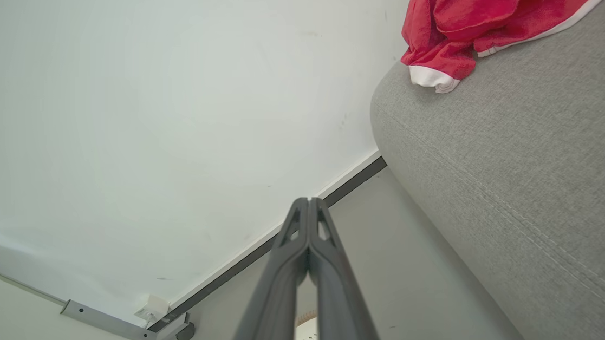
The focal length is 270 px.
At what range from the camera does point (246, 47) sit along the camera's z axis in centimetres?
61.5

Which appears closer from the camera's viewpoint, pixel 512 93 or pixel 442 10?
pixel 512 93

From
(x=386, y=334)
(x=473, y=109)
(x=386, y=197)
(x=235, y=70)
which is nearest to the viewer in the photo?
(x=473, y=109)

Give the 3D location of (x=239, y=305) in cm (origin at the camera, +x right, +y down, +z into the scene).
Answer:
(-21.0, 44.3, 83.9)

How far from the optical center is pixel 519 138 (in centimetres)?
19.8

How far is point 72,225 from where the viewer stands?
0.783m

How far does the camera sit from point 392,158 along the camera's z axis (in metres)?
0.396

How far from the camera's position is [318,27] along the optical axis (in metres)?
0.610

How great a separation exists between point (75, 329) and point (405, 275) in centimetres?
96.3

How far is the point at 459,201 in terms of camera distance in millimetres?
241

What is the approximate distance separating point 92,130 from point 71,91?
0.095 metres

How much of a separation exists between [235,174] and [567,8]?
71.1cm

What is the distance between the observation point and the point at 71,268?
0.863 metres

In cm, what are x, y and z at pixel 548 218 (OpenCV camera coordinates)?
(16.4, 3.2, 16.2)

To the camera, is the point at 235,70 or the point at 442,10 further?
the point at 235,70

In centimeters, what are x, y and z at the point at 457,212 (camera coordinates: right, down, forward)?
(15.0, 4.1, 24.7)

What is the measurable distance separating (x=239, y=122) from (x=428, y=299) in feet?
1.939

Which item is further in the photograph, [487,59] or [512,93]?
[487,59]

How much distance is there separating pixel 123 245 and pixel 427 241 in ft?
2.966

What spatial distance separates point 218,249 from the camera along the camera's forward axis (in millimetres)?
894

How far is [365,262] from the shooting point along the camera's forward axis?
635 millimetres

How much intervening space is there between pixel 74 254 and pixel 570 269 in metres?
1.163

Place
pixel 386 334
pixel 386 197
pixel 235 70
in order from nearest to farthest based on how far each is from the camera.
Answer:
pixel 386 334 < pixel 235 70 < pixel 386 197
